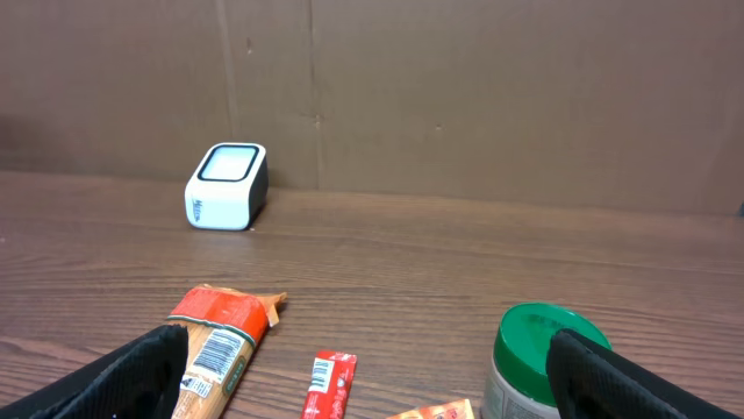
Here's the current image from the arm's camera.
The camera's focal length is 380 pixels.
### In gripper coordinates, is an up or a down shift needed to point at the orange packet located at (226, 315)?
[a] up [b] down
[b] down

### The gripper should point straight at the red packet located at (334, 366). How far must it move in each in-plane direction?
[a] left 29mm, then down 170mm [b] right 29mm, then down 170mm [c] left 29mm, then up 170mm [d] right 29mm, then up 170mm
[a] left 29mm, then down 170mm

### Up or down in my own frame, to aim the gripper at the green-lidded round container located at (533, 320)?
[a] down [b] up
[a] down

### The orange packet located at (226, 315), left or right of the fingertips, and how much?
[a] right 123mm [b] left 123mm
[b] left 123mm

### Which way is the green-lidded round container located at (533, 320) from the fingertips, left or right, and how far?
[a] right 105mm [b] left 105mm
[a] right 105mm

